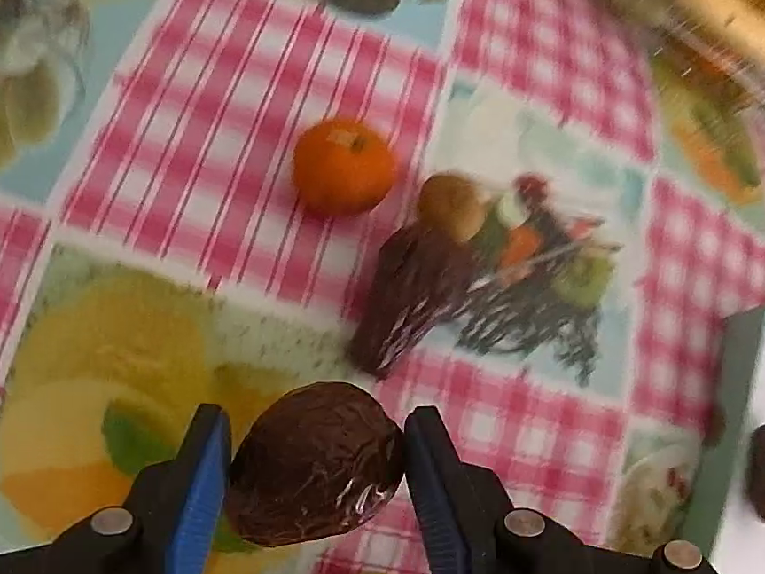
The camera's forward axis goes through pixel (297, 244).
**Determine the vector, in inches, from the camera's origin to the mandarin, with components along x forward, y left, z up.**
7.0, -0.4, 1.4

